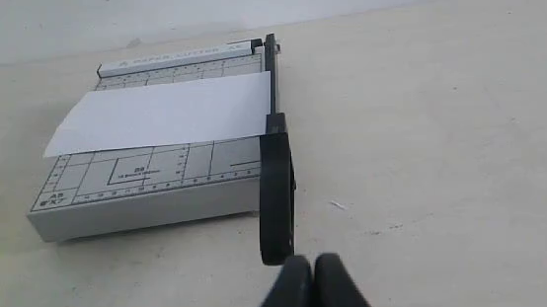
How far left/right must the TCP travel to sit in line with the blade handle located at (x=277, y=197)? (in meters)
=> 0.02 m to the left, roughly.
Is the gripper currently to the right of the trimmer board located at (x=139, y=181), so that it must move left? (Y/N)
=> Y
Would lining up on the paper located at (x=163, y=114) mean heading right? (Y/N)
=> N
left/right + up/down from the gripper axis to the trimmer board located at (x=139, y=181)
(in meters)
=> Move the gripper 0.13 m to the left and 0.07 m down.
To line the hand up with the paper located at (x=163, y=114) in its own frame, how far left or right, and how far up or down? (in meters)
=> The alignment correction needed for the paper located at (x=163, y=114) in the tool frame is 0.13 m to the left and 0.05 m down.
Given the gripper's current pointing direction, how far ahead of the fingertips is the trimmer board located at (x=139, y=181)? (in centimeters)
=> Approximately 24 cm.
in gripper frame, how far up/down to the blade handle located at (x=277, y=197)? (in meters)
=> The gripper's vertical error to the blade handle located at (x=277, y=197), expressed in its own frame, is 0.05 m down.
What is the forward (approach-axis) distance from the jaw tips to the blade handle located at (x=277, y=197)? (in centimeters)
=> 16 cm forward.
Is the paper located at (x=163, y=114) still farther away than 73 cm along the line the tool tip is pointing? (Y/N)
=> N
